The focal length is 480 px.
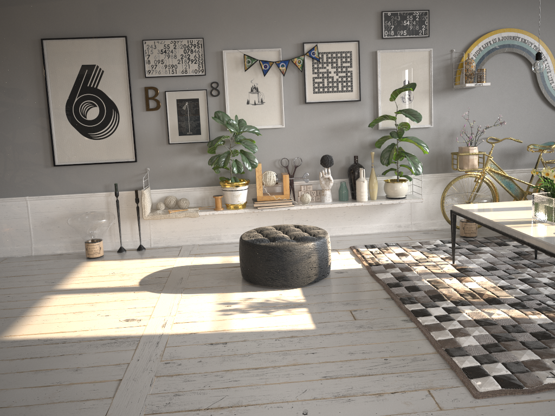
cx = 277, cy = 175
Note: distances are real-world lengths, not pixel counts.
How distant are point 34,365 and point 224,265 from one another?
185 cm

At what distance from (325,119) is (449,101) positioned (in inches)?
52.2

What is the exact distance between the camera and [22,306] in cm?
345

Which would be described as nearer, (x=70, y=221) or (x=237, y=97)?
(x=70, y=221)

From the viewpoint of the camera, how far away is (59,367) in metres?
2.54

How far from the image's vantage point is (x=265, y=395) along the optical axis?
2.19 m

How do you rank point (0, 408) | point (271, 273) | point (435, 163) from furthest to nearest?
point (435, 163)
point (271, 273)
point (0, 408)

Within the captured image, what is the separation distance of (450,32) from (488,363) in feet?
11.9

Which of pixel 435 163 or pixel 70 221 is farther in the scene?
pixel 435 163

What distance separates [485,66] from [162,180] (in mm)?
3554

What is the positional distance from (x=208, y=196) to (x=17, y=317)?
212 centimetres

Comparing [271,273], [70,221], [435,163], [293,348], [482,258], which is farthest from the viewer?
[435,163]

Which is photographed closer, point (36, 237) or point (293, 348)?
point (293, 348)

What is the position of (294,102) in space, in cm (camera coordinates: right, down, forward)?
(17, -75, 489)

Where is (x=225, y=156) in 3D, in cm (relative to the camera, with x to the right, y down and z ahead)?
(-49, -18, 450)

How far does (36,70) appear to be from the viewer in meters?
4.67

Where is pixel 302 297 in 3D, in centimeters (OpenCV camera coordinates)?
(18, 86, 337)

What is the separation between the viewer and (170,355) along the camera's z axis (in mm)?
2619

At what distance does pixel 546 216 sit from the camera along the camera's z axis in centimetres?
306

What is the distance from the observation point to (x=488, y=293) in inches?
126

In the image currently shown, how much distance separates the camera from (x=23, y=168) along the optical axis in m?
4.76

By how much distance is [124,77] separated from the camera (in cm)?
471

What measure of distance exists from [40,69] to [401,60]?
3.59 meters
